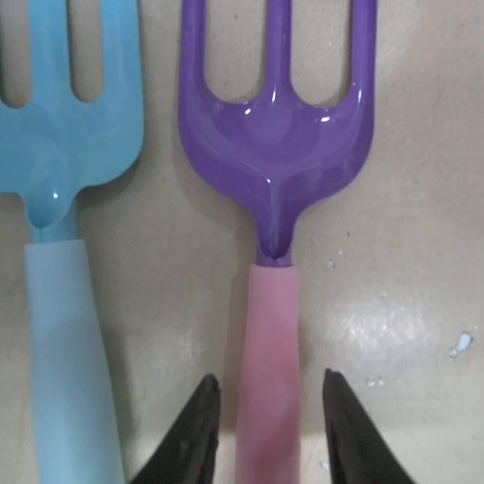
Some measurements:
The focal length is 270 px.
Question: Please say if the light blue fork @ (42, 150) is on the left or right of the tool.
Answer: I'd say left.

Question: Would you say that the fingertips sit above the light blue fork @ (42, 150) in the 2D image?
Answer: No.

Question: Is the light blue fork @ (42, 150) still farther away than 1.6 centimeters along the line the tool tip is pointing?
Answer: Yes

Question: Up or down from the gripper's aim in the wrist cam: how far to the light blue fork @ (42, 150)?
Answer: 7.0 centimeters up in the tool frame.

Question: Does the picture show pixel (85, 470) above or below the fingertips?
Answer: Pixel (85, 470) appears below the fingertips in the picture.

